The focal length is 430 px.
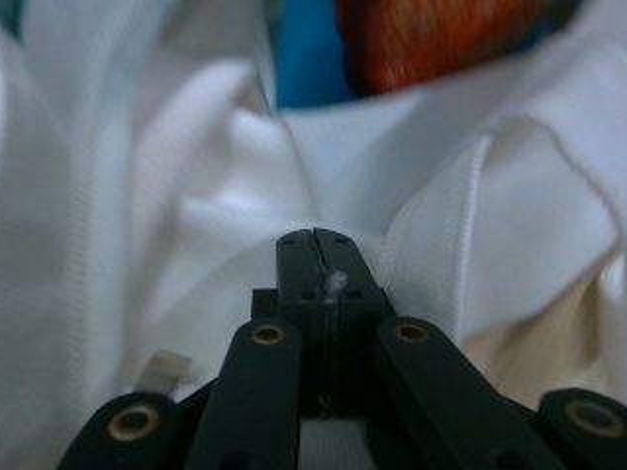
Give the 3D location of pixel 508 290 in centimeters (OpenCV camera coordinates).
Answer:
(5.3, 1.5, 12.1)

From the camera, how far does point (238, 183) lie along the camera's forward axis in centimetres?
14.1

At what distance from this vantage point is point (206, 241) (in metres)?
0.132

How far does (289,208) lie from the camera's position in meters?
0.139

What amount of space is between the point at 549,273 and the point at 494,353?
2.8cm

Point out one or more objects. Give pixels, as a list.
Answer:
- bag [187,196]

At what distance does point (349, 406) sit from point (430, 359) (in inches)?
0.84

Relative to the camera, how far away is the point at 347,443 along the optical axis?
0.078 m

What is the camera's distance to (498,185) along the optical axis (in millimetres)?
126

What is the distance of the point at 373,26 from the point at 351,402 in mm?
93

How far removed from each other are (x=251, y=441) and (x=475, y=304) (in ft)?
0.275

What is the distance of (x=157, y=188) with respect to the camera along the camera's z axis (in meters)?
0.134

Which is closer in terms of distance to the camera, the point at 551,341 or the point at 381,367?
the point at 381,367

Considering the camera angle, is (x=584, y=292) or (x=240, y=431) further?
(x=584, y=292)

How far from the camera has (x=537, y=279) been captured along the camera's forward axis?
125 mm

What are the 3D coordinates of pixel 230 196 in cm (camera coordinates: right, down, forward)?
(-2.8, -1.3, 14.0)

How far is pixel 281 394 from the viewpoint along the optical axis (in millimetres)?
58

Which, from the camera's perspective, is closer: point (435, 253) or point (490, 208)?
point (435, 253)
